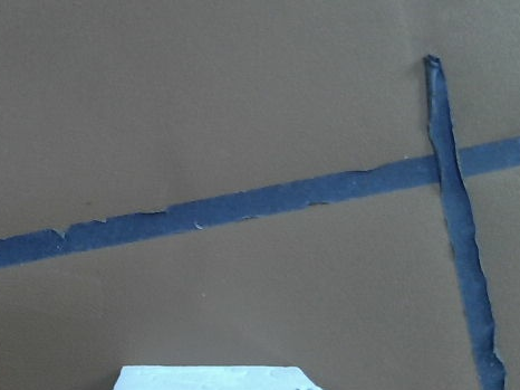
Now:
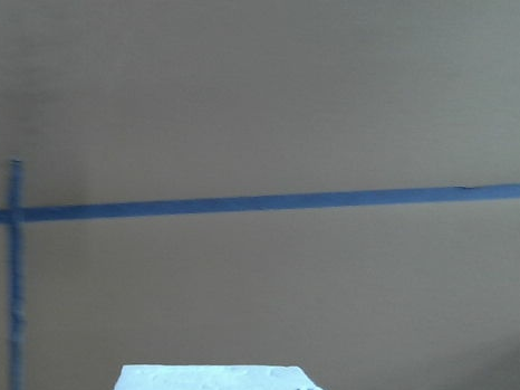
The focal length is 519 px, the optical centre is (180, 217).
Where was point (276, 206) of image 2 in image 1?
out of view
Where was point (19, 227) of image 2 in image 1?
[463, 187]
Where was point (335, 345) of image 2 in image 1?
out of view
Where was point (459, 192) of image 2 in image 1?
out of view
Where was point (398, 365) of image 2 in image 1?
out of view
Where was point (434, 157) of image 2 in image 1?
out of view
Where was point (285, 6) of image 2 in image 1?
out of view
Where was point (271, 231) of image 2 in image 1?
out of view
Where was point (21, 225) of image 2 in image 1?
[467, 182]
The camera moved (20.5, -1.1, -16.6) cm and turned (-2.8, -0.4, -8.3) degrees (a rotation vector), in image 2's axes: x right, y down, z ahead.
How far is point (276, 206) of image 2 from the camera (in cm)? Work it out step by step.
Same point in image 1: out of view, so can't triangulate
Depth by eye ~ 34.2 cm
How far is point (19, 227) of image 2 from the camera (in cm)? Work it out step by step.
Same point in image 1: (463, 187)
Lens distortion: small
Corrected for the turn = (463, 187) rotated by (2.8, 0.4, 8.3) degrees = (472, 203)
Disparity in x = 472 - 19 = 453 px
Pixels from centre = 472 - 180 = 292 px
Depth = (focal length * move right - pixels from centre * move ahead) / disparity = (519 * 20.5 - 292 * (-16.6)) / 453 = (10639.5 - (-4847.2)) / 453 = 15486.7 / 453 = 34.2 cm
